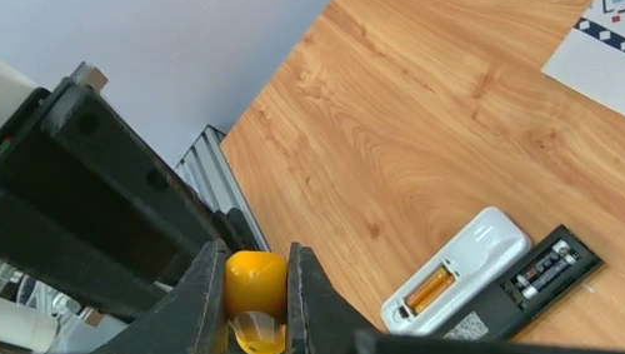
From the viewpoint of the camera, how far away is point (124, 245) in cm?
19.6

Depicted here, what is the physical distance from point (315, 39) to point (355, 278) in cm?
36.5

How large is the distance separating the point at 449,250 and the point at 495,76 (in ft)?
0.569

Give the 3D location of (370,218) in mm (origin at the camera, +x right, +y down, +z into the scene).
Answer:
(56, 41, 544)

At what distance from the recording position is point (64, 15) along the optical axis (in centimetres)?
68.7

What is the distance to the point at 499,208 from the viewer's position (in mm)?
452

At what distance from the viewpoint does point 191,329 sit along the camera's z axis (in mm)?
83

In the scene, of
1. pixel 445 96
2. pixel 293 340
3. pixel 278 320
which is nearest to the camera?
pixel 293 340

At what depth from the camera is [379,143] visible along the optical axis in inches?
22.82

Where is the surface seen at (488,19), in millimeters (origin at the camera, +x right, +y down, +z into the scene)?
(169, -153, 544)

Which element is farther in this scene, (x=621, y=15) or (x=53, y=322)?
(x=53, y=322)

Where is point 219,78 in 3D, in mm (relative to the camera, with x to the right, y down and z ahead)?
(-145, -152, 823)

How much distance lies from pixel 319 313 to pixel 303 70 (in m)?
0.667

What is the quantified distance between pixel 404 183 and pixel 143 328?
0.464 m

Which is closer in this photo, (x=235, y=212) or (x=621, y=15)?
(x=621, y=15)

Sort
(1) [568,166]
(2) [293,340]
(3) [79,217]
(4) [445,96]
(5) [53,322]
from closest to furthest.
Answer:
1. (2) [293,340]
2. (3) [79,217]
3. (1) [568,166]
4. (4) [445,96]
5. (5) [53,322]

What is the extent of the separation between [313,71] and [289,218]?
0.210 m

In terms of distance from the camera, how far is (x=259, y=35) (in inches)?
31.70

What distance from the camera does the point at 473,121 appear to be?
19.93 inches

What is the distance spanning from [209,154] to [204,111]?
0.074m

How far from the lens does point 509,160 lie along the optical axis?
46.4 centimetres

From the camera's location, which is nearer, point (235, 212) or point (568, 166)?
point (568, 166)

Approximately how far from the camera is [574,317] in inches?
14.95
